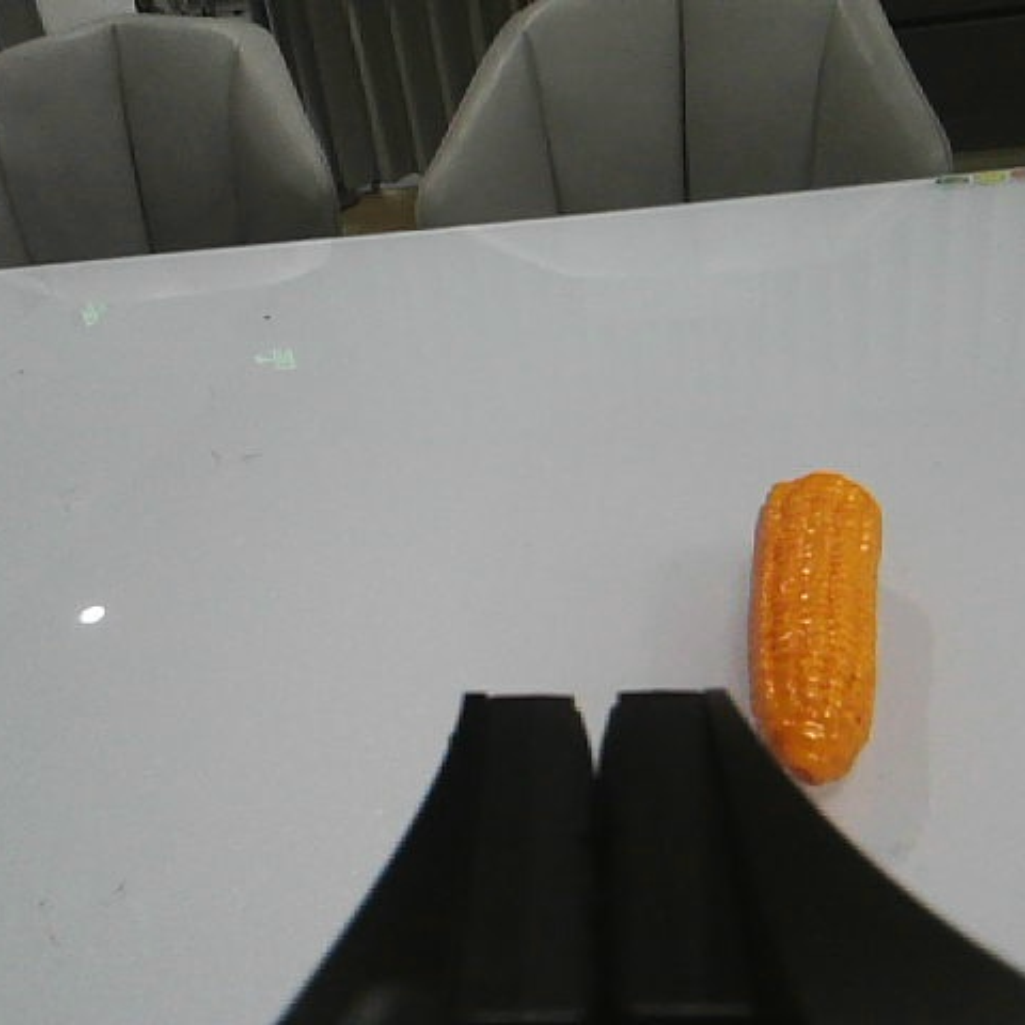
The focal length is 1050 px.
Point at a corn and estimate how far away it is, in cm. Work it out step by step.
Location: (816, 545)
Edge pixels: (749, 624), (873, 630)
Size in the image = √((873 - 749)² + (630 - 624)²) = 124 px
Physical size ≈ 3.9 cm
Distance = focal length · physical size / size in the image = 1050 · 3.9 / 124 = 33.0 cm
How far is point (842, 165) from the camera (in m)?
0.940
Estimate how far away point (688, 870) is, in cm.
8.5
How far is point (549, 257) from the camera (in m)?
0.797
